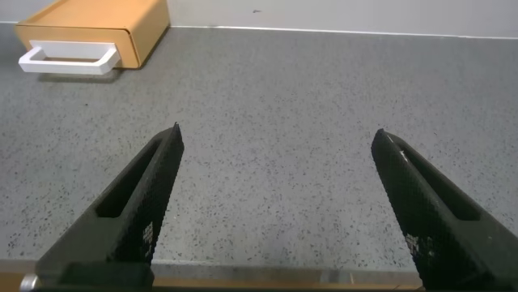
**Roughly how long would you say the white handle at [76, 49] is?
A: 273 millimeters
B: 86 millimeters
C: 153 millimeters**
C

